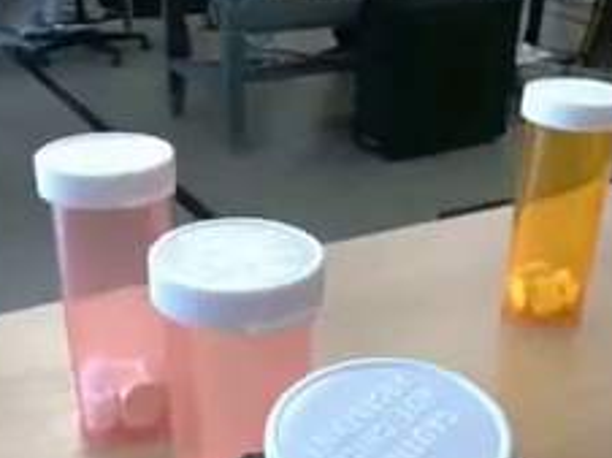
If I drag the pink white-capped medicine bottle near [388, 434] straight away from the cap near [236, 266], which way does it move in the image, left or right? right
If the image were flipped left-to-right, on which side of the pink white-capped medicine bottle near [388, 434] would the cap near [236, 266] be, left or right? right
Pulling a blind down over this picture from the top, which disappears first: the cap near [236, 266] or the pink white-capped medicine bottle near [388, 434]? the cap
